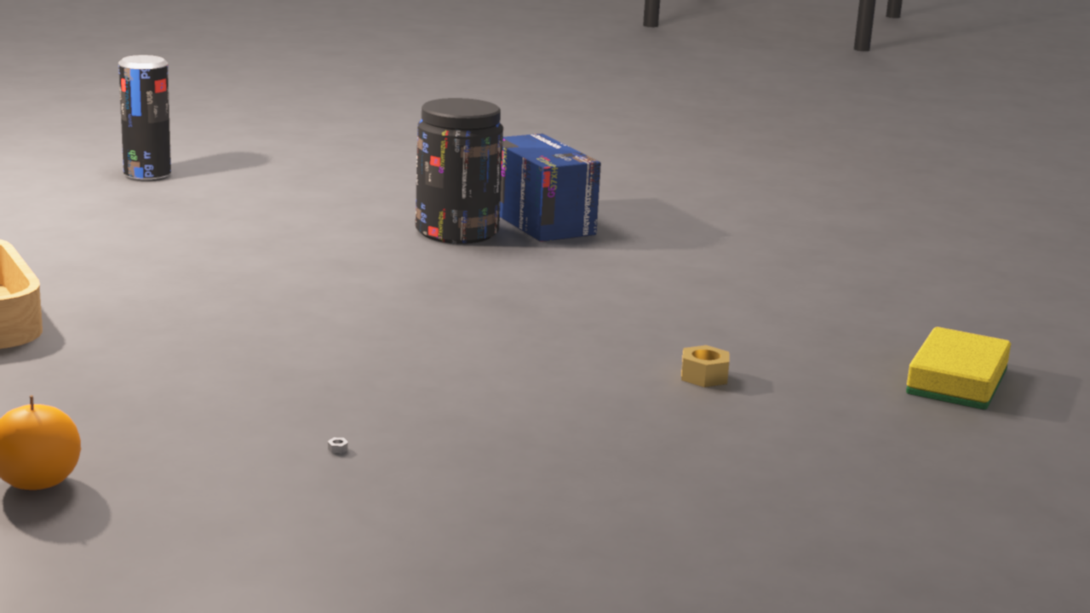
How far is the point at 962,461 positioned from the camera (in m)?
1.208

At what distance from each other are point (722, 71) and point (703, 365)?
4.250 feet

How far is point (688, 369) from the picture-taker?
52.07 inches

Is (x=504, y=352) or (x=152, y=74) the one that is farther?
(x=152, y=74)

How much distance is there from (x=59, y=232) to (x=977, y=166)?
3.729 ft

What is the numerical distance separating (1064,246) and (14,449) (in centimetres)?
115.4

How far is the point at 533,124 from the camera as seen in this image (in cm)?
213.5

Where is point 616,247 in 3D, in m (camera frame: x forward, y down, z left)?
(1.657, -0.062, -0.074)

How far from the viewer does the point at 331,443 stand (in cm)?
116.6

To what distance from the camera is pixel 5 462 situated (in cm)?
106.3

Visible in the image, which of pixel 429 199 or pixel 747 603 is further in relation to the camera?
pixel 429 199

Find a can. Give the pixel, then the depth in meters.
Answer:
(145,117), 1.765 meters

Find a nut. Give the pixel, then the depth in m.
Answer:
(337,445), 1.165 m

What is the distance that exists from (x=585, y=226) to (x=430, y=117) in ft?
0.674

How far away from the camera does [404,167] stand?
190.5 centimetres

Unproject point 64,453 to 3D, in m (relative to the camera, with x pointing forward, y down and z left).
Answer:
(1.073, 0.099, 0.324)

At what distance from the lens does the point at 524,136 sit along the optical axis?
5.732ft

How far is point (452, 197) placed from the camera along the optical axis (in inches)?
63.67

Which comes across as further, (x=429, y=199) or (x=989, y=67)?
(x=989, y=67)
